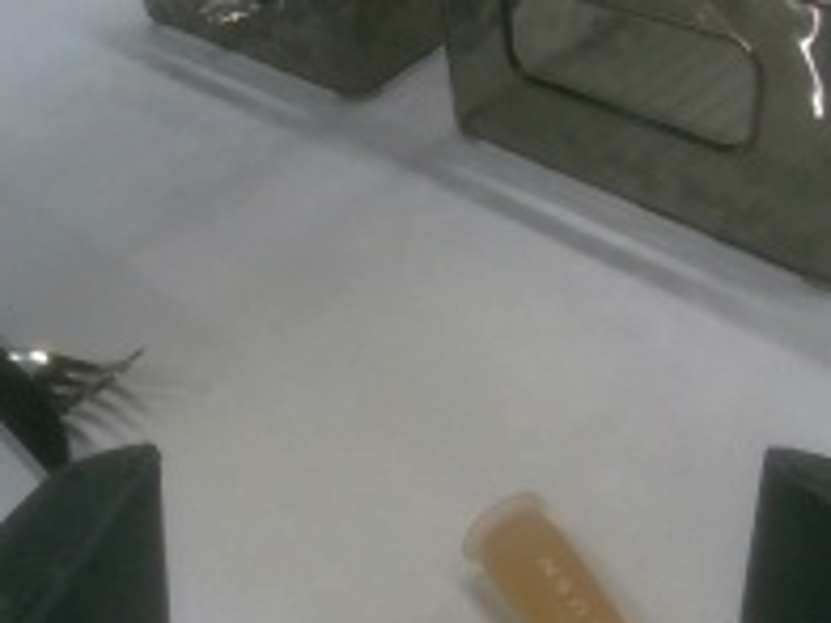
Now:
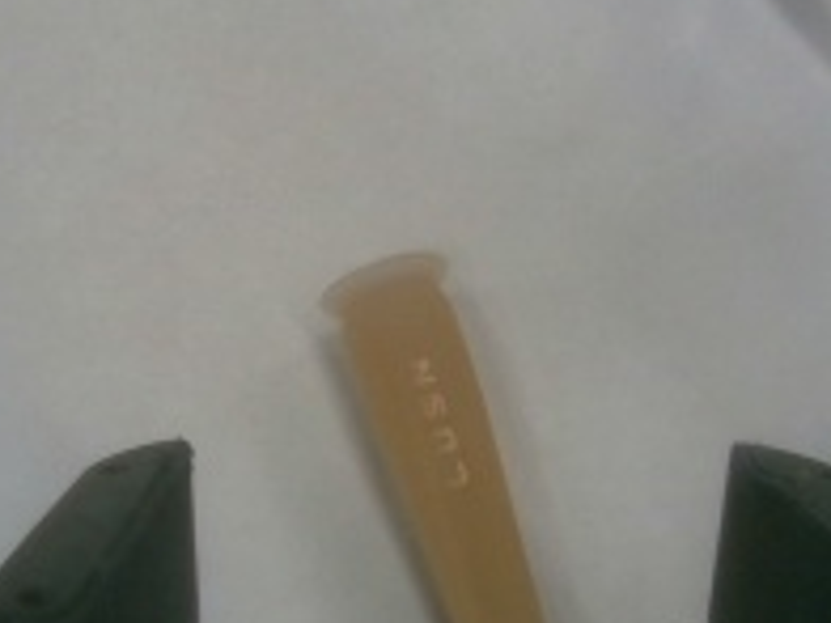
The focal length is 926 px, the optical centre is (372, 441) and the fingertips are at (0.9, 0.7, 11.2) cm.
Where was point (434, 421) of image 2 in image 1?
[566, 596]
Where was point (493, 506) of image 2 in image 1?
out of view
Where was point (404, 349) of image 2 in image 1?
[532, 557]
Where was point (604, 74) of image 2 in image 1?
[612, 375]
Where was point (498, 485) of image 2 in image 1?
out of view
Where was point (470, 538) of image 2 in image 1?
out of view
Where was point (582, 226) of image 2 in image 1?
[633, 466]
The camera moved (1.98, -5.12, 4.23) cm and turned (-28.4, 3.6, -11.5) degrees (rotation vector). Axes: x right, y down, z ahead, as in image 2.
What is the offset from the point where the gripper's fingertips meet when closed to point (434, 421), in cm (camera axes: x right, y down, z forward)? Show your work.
Same point in image 1: (566, 596)
Lens distortion: small
Corrected for the turn = (566, 596) rotated by (28.4, -3.6, 11.5) degrees = (523, 160)
Disparity in y = 160 - 421 = -261 px
Pixels from centre = 160 - 441 = -281 px
Depth = (focal length · move down - pixels from centre · move ahead) / disparity = (926 · (-5.12) - (-281) · 4.23) / (-261) = (-4741.12 - (-1188.63)) / (-261) = -3552.49 / (-261) = 13.6 cm
Right of the camera = (x - centre x) · depth / focal length = (434 - 372) · 13.6 / 926 = 0.9 cm
Down from the camera = (y - centre y) · depth / focal length = (421 - 441) · 13.6 / 926 = -0.3 cm
Offset = (right, down, depth) - fingertips = (0.9, -0.3, 13.6) - (0.9, 0.7, 11.2) = (0.0, -1.0, 2.4) cm
If I closed now, would that point be between the fingertips? no
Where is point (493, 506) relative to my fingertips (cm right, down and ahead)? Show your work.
Same point in image 1: out of view, so can't triangulate
Depth ≈ 13.9 cm
Right of the camera = (x - centre x) · depth / focal length = (493 - 372) · 13.9 / 926 = 1.8 cm
Down from the camera = (y - centre y) · depth / focal length = (506 - 441) · 13.9 / 926 = 1.0 cm
Offset = (right, down, depth) - fingertips = (1.8, 1.0, 13.9) - (0.9, 0.7, 11.2) = (0.9, 0.3, 2.7) cm
If I closed now, would that point be between the fingertips? no
